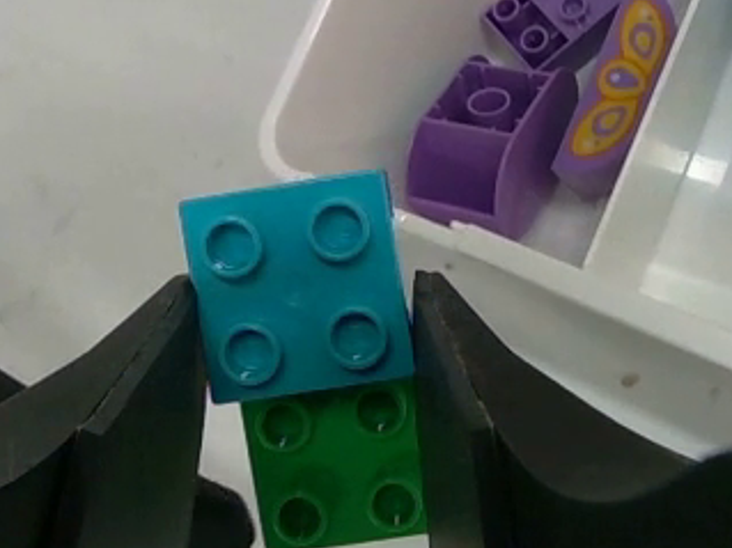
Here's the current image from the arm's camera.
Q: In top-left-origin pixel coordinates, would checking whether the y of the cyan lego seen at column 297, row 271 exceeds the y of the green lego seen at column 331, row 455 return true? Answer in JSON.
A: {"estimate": "no"}
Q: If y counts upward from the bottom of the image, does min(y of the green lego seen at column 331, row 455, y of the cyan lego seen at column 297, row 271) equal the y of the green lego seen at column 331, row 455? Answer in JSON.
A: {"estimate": "yes"}
